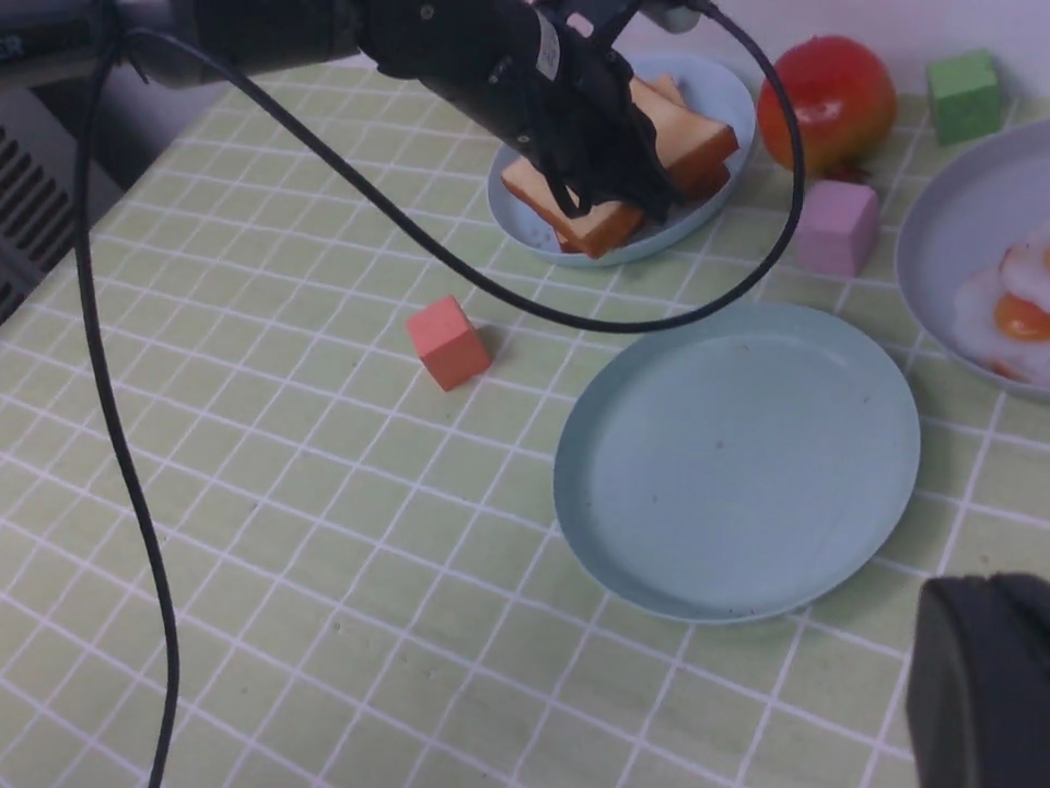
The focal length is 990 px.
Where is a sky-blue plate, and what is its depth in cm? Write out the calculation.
Location: (735, 468)
Edge pixels: (561, 527), (915, 405)
Size in pixels = √((915 − 561)² + (527 − 405)²) = 374 px
Physical size ≈ 18.5 cm
Distance = focal length × physical size / size in pixels = 990 × 18.5 / 374 = 49.0 cm
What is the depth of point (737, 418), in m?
0.526
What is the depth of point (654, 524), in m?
0.505
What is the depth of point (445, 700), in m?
0.488
